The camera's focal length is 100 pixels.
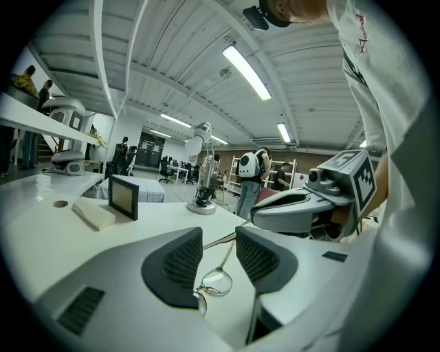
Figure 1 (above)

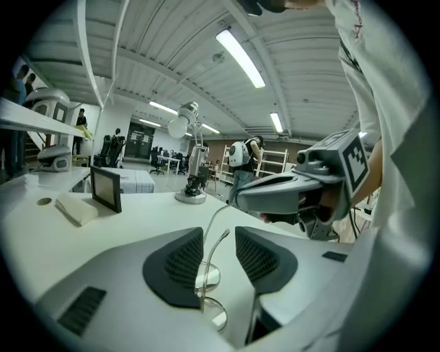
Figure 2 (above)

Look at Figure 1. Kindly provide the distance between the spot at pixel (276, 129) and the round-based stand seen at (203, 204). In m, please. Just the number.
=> 3.97
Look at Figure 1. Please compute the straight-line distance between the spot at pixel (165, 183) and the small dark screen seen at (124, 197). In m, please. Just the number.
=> 4.26
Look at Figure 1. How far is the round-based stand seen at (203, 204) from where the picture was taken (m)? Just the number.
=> 0.48
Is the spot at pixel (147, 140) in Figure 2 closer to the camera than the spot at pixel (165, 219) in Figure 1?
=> Nope.
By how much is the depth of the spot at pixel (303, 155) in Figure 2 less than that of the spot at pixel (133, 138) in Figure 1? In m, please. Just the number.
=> 3.67
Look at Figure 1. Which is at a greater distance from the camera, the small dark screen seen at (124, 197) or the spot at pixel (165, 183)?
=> spot at pixel (165, 183)
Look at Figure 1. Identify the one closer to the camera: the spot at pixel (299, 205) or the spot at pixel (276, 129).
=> spot at pixel (299, 205)
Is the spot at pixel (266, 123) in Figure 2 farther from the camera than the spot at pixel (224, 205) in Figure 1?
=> Yep.
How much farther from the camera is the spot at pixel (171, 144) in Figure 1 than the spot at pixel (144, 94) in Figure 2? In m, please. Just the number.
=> 2.03
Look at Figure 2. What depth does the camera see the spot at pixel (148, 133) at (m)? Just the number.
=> 4.60
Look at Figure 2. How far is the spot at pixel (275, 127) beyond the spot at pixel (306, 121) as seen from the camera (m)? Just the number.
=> 1.09
